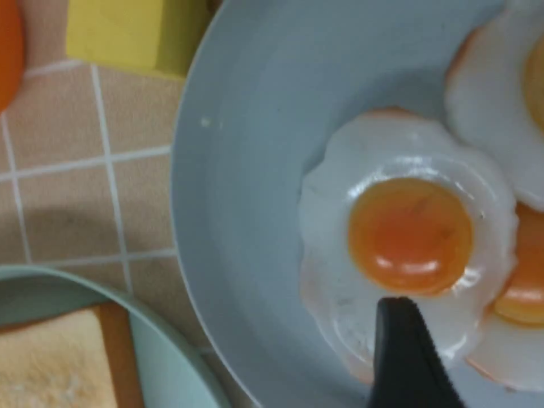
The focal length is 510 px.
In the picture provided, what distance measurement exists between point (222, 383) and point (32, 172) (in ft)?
0.396

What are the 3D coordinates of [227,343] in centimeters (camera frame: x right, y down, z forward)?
(-1.6, 4.9, 18.0)

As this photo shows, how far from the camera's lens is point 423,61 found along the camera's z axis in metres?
0.163

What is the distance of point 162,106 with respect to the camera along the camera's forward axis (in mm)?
200

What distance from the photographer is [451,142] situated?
0.156 metres

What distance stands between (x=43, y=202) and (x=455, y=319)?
0.171 m

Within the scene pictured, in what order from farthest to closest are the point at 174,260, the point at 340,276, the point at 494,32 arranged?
the point at 174,260 > the point at 340,276 > the point at 494,32

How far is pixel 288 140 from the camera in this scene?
18.2 cm

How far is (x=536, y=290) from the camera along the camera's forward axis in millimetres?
152

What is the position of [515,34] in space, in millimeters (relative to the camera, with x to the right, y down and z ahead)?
(71, -49, 150)

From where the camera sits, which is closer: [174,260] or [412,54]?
[412,54]

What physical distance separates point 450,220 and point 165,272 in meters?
0.112

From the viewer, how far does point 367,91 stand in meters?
0.171

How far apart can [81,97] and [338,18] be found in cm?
10.9

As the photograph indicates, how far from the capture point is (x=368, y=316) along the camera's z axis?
17.2 cm

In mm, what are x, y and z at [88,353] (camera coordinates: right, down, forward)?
(-69, 56, 194)

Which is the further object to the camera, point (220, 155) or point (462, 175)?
point (220, 155)

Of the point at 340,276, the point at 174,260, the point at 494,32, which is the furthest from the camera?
the point at 174,260

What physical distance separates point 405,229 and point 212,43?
8.7cm

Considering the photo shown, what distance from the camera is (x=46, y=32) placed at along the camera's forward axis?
0.216 m

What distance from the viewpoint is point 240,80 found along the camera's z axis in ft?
0.597

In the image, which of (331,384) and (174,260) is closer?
(331,384)

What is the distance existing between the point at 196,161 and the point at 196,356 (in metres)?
0.074
